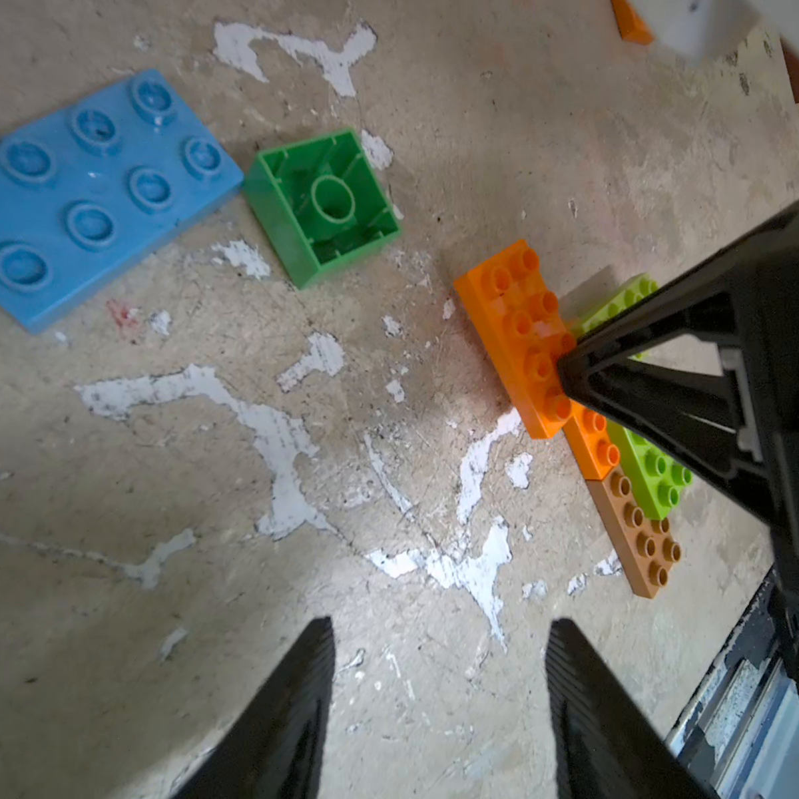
Of the orange brick seen at (511, 306) and the blue brick seen at (54, 206), how many sit further left in the photo than the blue brick seen at (54, 206): none or one? Return JSON.

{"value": "none"}

Seen from the camera, in which direction would pushing the blue brick seen at (54, 206) sideways first bring it nearer to the orange brick seen at (511, 306): right or left? Return JSON.

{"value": "right"}

Suppose a depth sensor read the orange brick seen at (511, 306) as exactly as far away as the blue brick seen at (54, 206), and the reading for the blue brick seen at (54, 206) was accurate. Was the reading for the orange brick seen at (511, 306) too low or too high? Return JSON.

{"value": "too low"}

